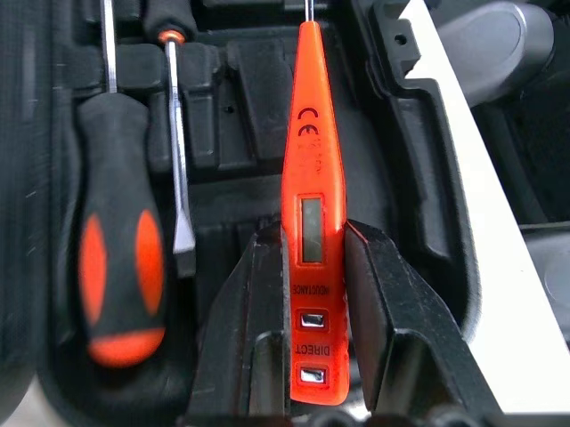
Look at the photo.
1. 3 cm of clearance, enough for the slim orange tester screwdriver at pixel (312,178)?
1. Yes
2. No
1
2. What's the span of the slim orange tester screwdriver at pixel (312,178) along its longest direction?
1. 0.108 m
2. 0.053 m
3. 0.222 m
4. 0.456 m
1
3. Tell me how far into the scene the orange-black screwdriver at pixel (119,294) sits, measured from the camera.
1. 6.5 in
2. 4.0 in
2
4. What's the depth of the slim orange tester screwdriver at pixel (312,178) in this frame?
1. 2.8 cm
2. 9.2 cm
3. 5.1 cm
2
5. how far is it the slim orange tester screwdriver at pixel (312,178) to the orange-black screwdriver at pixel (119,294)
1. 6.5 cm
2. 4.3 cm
1
